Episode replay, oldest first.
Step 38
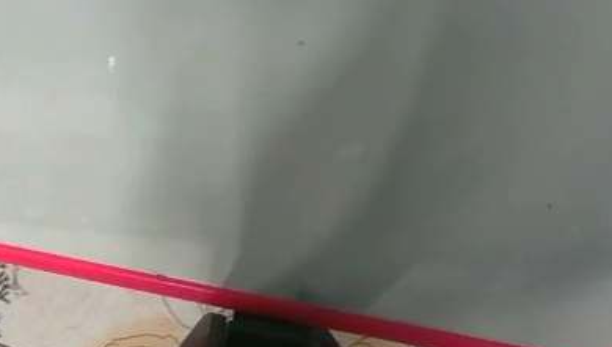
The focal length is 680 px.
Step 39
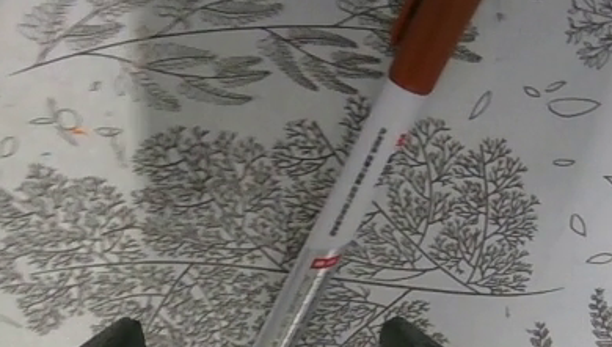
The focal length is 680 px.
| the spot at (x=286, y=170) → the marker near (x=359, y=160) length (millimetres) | 20 |
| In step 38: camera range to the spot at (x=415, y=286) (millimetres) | 150 |
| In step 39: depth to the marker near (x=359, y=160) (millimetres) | 166 |
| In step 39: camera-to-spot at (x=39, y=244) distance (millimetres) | 189 |
